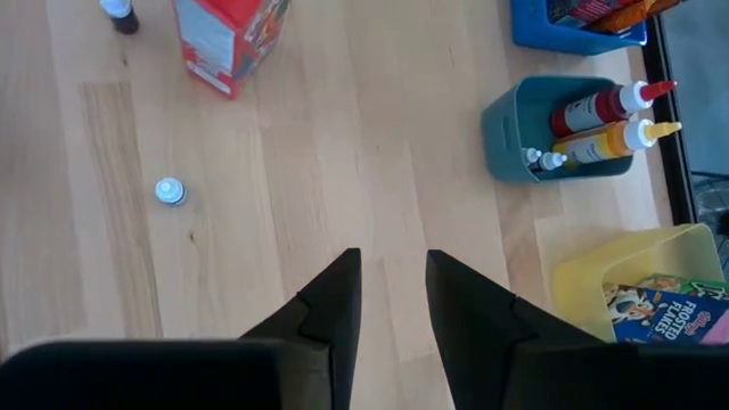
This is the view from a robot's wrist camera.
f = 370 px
How far left/right must the TCP travel to sit in line with the yellow tray at pixel <592, 279>? Report lengths in centimetres. Digits only. Positive means left. Answer: -21.8
The grey tray at pixel <515, 125>: left or right of the hand? Answer: right
Is the yellow tray at pixel <592, 279> still farther away than 30 centimetres along the line the tool tip is pointing? Write 1 for yes and 0 for no. Answer: 0
What's the approach distance from the fingertips to the grey tray at pixel <515, 125>? Report lengths in centimetres. Digits only. Answer: 24.9
